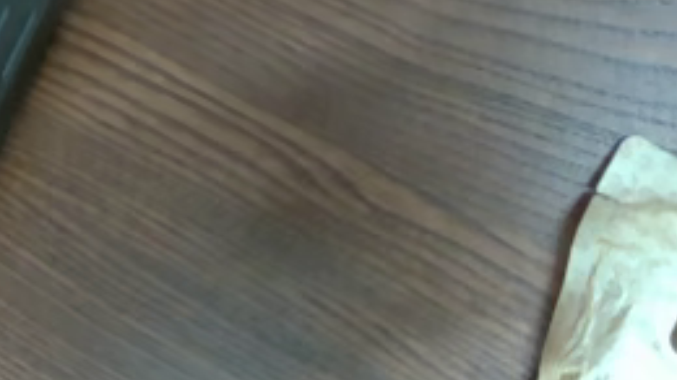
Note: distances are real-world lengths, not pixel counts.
Measured point to point, the spot at 29,334 and the spot at 128,24 are 13.0cm apart.
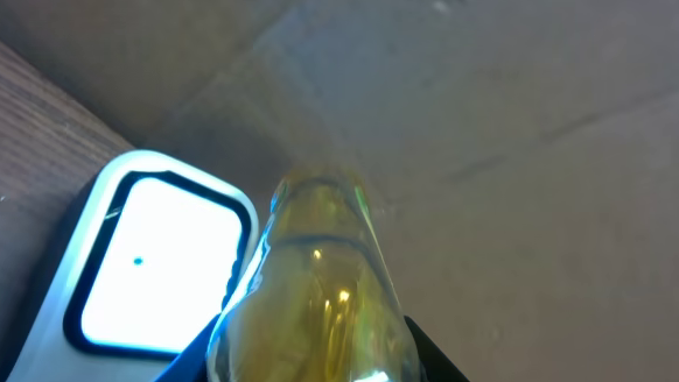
Measured point to point, the spot at 463,48 and the spot at 546,174 are 9.8cm apart.
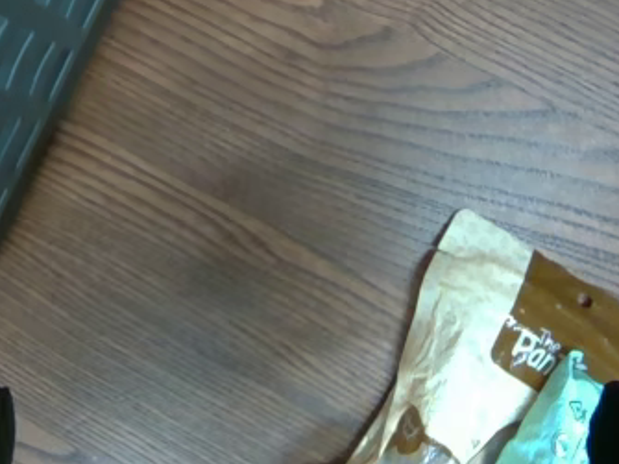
Measured point to point, the spot at 265,246 and the spot at 183,257 are 4.5cm apart.
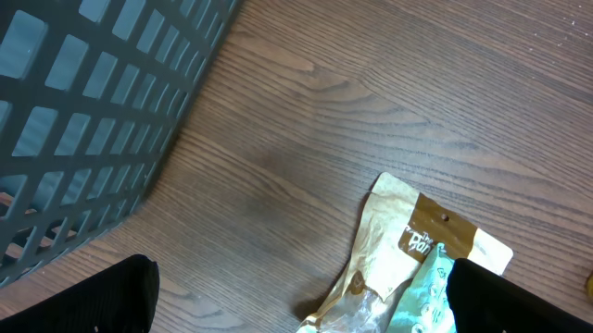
Measured point to point, the spot at 562,213 and the spot at 81,56 are 41.8cm apart.
